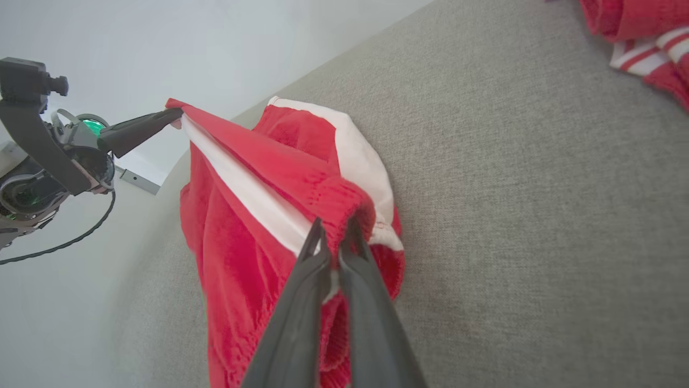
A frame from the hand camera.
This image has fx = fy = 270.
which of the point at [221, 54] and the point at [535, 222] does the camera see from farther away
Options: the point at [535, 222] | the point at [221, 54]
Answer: the point at [221, 54]
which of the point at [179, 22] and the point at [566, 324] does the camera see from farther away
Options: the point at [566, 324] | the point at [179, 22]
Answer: the point at [179, 22]
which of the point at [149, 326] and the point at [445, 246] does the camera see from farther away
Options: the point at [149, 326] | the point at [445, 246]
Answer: the point at [149, 326]
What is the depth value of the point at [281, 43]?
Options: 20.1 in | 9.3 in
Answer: 20.1 in
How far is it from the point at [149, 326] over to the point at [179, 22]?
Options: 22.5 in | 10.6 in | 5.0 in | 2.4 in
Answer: 22.5 in
